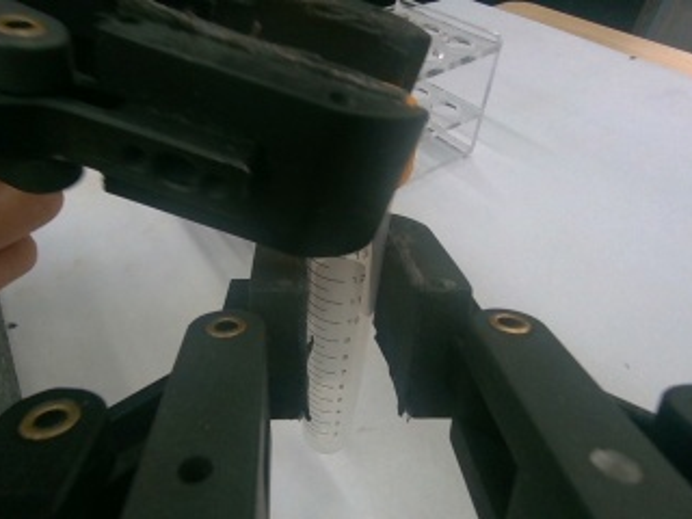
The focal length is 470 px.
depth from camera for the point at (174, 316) About 0.209 metres
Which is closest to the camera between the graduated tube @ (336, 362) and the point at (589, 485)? The point at (589, 485)
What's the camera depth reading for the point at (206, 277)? About 0.226 metres
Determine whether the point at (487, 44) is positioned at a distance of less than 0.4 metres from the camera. Yes
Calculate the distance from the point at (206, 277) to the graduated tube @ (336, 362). About 0.133 metres
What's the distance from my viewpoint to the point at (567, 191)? About 0.283 metres
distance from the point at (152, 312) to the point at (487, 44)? About 0.218 metres
